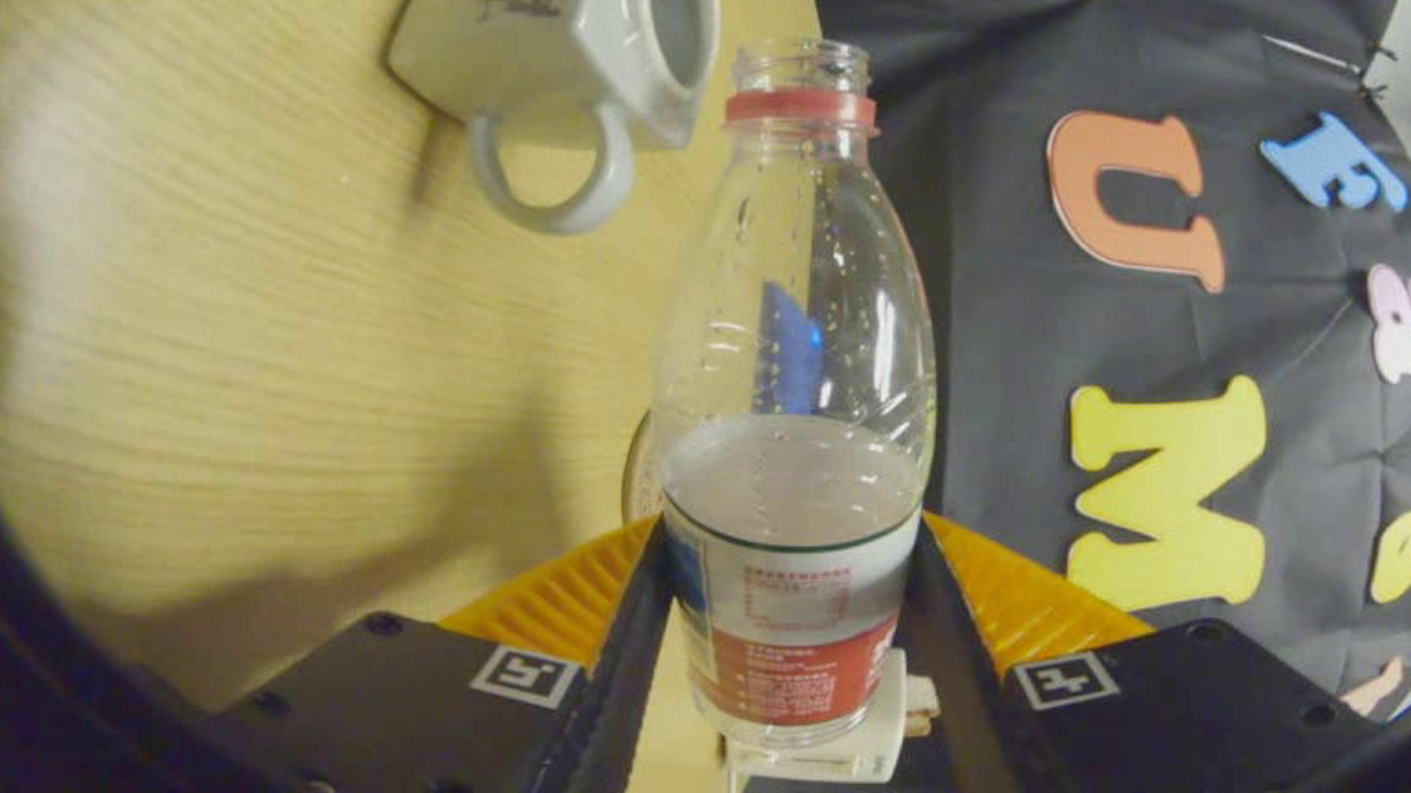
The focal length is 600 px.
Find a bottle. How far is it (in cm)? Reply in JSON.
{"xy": [790, 413], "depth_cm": 10.9}
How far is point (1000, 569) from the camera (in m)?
0.112
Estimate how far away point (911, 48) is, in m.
0.746
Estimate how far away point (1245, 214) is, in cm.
69.0
